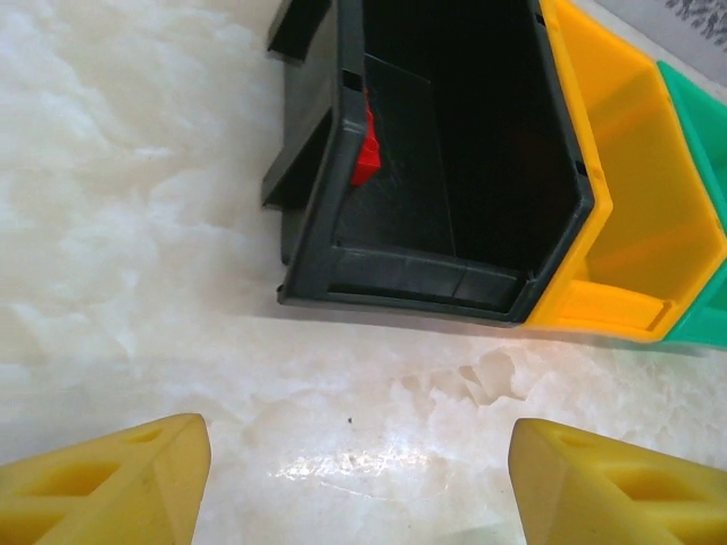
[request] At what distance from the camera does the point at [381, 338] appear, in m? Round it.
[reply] 0.21
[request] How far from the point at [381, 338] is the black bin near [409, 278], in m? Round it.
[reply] 0.04
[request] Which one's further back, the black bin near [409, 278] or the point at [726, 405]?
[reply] point at [726, 405]
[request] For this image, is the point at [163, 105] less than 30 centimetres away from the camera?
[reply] Yes.
